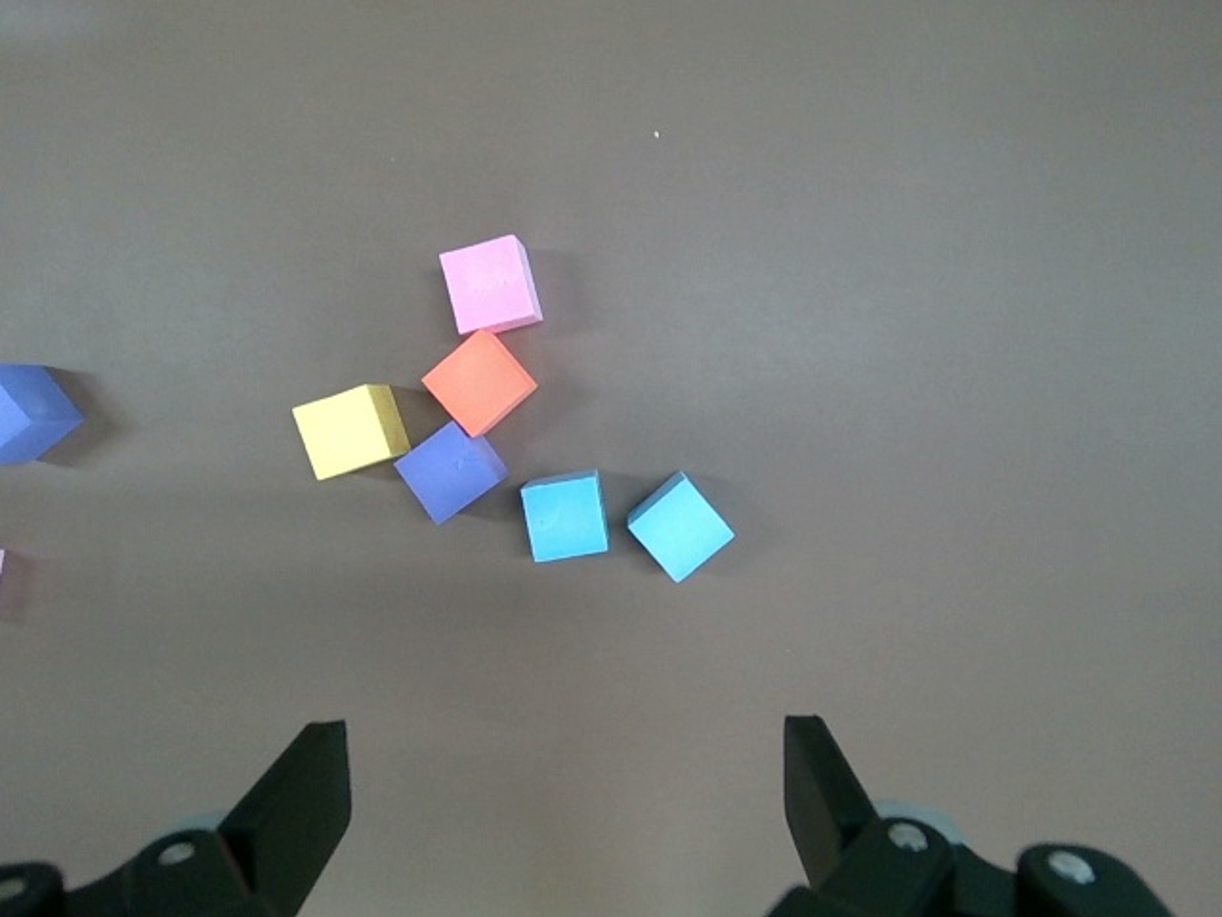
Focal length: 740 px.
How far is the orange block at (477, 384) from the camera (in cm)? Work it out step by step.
Physical span ~ 6.4 cm
Opposite edges: (449, 410), (510, 355)
Apparent span = sqrt((510 - 449)**2 + (410 - 355)**2) = 82 px
Distance = focal length * physical span / apparent span = 740 * 6.4 / 82 = 57.8 cm
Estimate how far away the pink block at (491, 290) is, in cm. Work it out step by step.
Physical span ~ 6.7 cm
Opposite edges: (479, 242), (502, 329)
Apparent span = sqrt((502 - 479)**2 + (329 - 242)**2) = 90 px
Distance = focal length * physical span / apparent span = 740 * 6.7 / 90 = 55.1 cm
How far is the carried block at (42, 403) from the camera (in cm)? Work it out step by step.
Physical span ~ 7.3 cm
Opposite edges: (42, 367), (42, 453)
Apparent span = 453 - 367 = 86 px
Distance = focal length * physical span / apparent span = 740 * 7.3 / 86 = 62.8 cm
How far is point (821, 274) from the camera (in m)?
0.609
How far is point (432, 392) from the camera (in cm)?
57.3
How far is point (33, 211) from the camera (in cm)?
62.2
